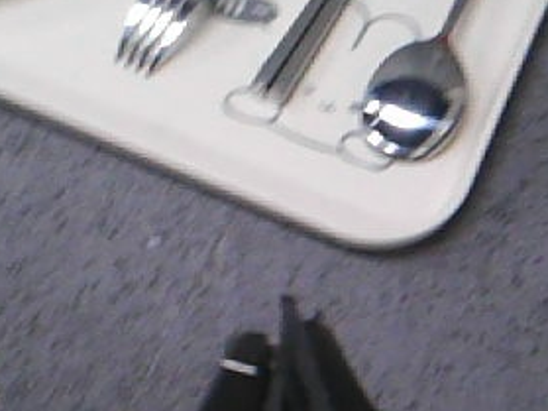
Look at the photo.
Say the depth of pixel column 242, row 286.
32.3 cm.
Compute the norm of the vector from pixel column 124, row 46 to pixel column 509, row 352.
18.2 cm.
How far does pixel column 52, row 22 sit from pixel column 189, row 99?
6.7 cm.
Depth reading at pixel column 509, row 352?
31.2 cm.
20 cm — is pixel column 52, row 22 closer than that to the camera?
No.
